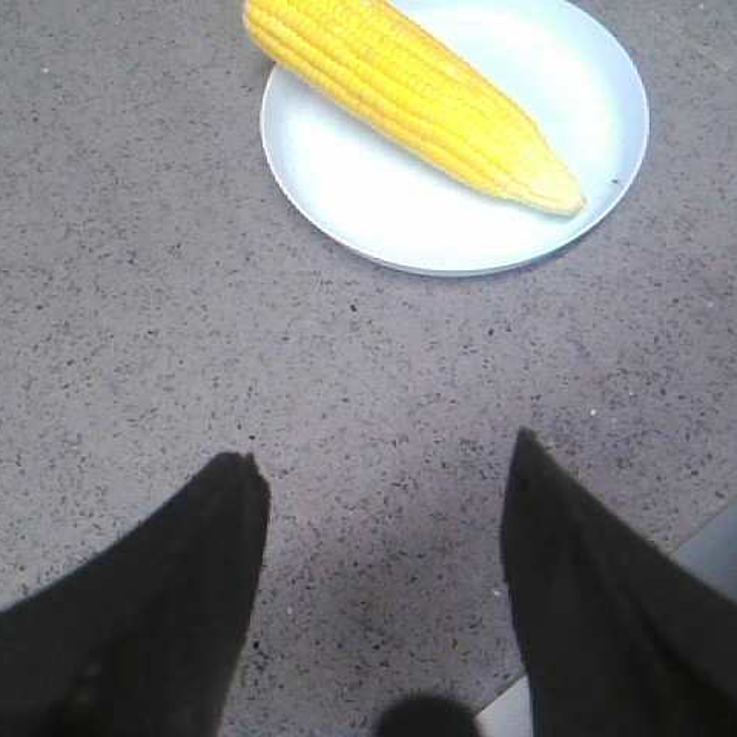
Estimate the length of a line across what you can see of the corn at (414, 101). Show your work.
Actual size ≈ 4.6 cm
Edge pixels: (388, 139), (450, 51)
Apparent size = sqrt((450 - 388)^2 + (139 - 51)^2) = 108 px
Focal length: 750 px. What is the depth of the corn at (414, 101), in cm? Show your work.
Distance from the camera = focal length * actual size / apparent size = 750 * 4.6 / 108 = 31.9 cm
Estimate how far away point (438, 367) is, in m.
0.32
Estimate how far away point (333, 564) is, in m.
0.29
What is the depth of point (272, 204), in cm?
36.3
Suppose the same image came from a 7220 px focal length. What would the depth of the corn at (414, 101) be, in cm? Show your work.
Distance from the camera = focal length * actual size / apparent size = 7220 * 4.6 / 108 = 307.5 cm
